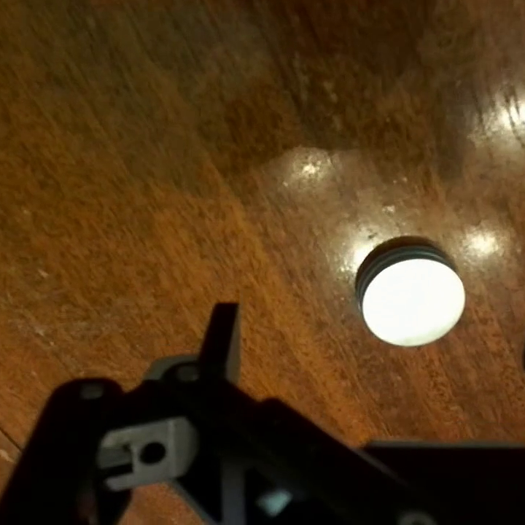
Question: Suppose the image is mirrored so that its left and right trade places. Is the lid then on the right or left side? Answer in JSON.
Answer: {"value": "left"}

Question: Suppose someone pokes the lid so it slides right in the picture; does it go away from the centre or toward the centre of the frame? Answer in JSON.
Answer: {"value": "away from the centre"}

